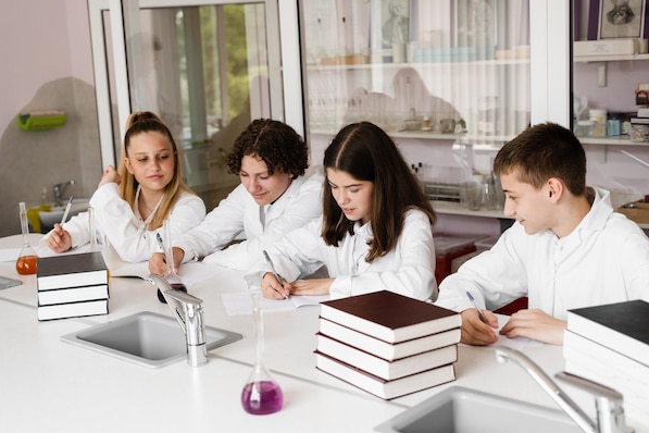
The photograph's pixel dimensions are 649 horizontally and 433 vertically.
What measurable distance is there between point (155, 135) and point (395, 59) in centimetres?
139

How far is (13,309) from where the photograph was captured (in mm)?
2488

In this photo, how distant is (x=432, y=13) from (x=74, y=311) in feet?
7.90

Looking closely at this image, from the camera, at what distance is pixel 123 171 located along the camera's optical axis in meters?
3.52

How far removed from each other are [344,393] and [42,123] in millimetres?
3969

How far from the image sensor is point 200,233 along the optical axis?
3255mm

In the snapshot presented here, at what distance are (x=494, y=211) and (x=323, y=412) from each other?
257 cm

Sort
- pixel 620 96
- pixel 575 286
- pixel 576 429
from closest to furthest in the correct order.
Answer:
pixel 576 429
pixel 575 286
pixel 620 96

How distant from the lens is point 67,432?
1565mm

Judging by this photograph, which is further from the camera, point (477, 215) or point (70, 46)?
point (70, 46)

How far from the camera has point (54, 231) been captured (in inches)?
131

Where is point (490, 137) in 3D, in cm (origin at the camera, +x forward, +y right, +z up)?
(391, 77, 36)

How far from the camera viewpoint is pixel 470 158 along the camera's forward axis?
4.05 metres

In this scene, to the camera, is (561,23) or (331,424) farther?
(561,23)

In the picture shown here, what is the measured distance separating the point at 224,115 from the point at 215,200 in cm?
52

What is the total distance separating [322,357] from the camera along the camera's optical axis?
1811 mm

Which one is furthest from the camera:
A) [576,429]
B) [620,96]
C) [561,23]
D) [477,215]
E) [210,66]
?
[210,66]

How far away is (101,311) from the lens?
239cm

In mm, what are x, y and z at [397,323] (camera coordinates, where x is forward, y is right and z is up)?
(1661, 144, -211)

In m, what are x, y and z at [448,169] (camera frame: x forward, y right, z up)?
(4.18, 0.61, 0.23)

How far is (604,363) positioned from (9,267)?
228 cm

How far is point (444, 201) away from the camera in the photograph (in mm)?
4211

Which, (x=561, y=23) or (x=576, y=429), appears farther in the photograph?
(x=561, y=23)
